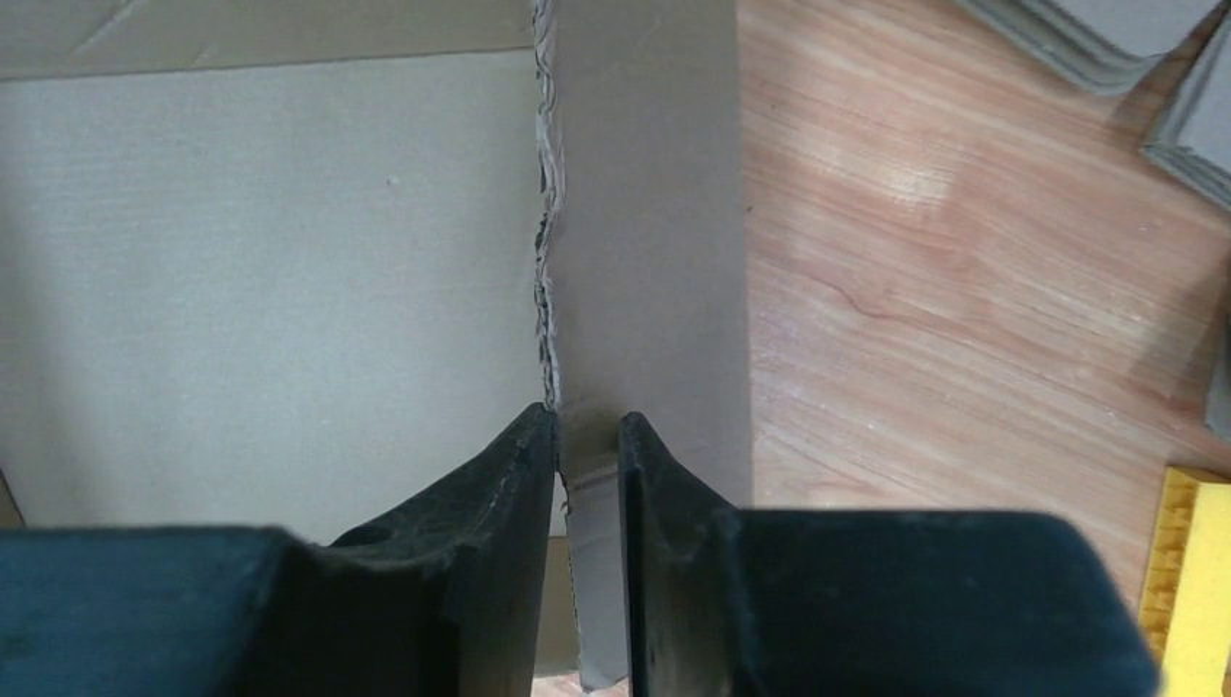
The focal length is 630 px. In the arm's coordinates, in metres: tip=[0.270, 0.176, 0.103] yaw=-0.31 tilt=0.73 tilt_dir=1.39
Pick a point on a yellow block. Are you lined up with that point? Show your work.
Yellow block: at (1186, 596)
Going straight down, the gripper lands at: (584, 420)
Gap right in the image ≈ 0.194 m
Gap up in the image ≈ -0.080 m
Image right, in the arm's axes = (cos(yaw), sin(yaw)) = (cos(-0.31), sin(-0.31)) = (0.952, -0.305)
Image up, in the arm's axes = (-sin(yaw), cos(yaw)) = (0.305, 0.952)
Move = gap right × image right + gap up × image up = 0.194 × (0.952, -0.305) + (-0.080) × (0.305, 0.952) = (0.160, -0.135) m
Target = tip + move = (0.270, 0.176) + (0.160, -0.135) = (0.430, 0.041) m
Length of the move = √(0.160² + (-0.135)²) = 0.209 m
Lined up (within 0.02 m)? 0.209 ≥ 0.02, so no
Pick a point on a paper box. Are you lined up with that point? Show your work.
Paper box: at (369, 209)
Going straight down, the gripper lands at: (584, 420)
Gap right in the image ≈ -0.086 m
Gap up in the image ≈ 0.054 m
Image right, in the arm's axes = (cos(yaw), sin(yaw)) = (cos(-0.31), sin(-0.31)) = (0.952, -0.305)
Image up, in the arm's axes = (-sin(yaw), cos(yaw)) = (0.305, 0.952)
Move = gap right × image right + gap up × image up = -0.086 × (0.952, -0.305) + 0.054 × (0.305, 0.952) = (-0.065, 0.078) m
Target = tip + move = (0.270, 0.176) + (-0.065, 0.078) = (0.205, 0.254) m
Length of the move = √((-0.065)² + 0.078²) = 0.102 m
Lined up (within 0.02 m)? 0.102 ≥ 0.02, so no
